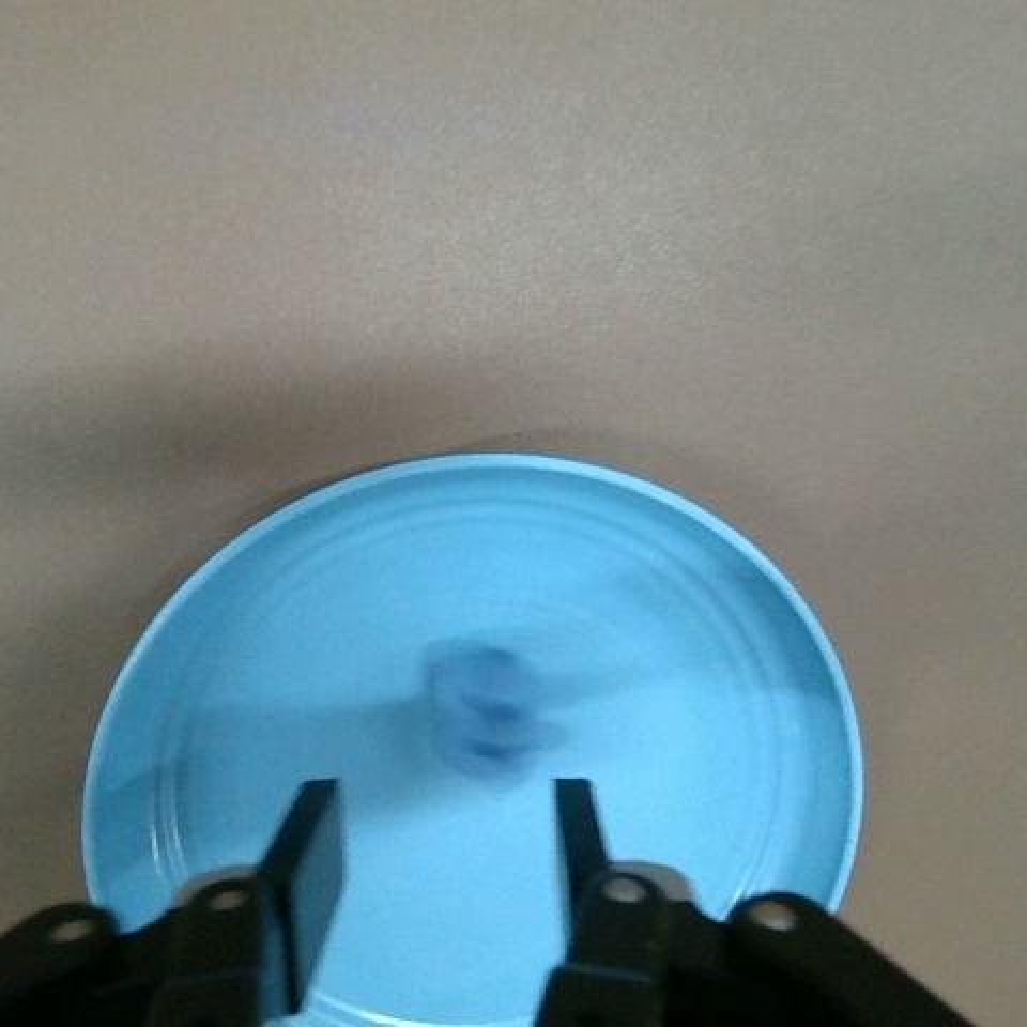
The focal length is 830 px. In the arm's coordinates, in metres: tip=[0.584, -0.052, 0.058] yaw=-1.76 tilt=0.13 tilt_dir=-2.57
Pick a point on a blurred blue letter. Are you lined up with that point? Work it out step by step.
Blurred blue letter: at (486, 704)
Spot straight below the gripper: (439, 700)
Offset right in the image ≈ 0.013 m
Offset up in the image ≈ -0.002 m
Image right, in the arm's axes = (cos(yaw), sin(yaw)) = (cos(-1.76), sin(-1.76)) = (-0.188, -0.982)
Image up, in the arm's axes = (-sin(yaw), cos(yaw)) = (0.982, -0.188)
Move = offset right × image right + offset up × image up = 0.013 × (-0.188, -0.982) + (-0.002) × (0.982, -0.188) = (-0.004, -0.012) m
Goal = tip + move = (0.584, -0.052) + (-0.004, -0.012) = (0.580, -0.064) m
Length of the move = √((-0.004)² + (-0.012)²) = 0.013 m
Lined up (within 0.02 m)? 0.013 < 0.02, so yes
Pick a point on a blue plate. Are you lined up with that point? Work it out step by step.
Blue plate: at (711, 623)
Spot straight below the gripper: (439, 700)
Offset right in the image ≈ 0.072 m
Offset up in the image ≈ 0.019 m
Image right, in the arm's axes = (cos(yaw), sin(yaw)) = (cos(-1.76), sin(-1.76)) = (-0.188, -0.982)
Image up, in the arm's axes = (-sin(yaw), cos(yaw)) = (0.982, -0.188)
Move = offset right × image right + offset up × image up = 0.072 × (-0.188, -0.982) + 0.019 × (0.982, -0.188) = (0.005, -0.074) m
Goal = tip + move = (0.584, -0.052) + (0.005, -0.074) = (0.589, -0.126) m
Length of the move = √(0.005² + (-0.074)²) = 0.074 m
Lined up (within 0.02 m)? 0.074 ≥ 0.02, so no
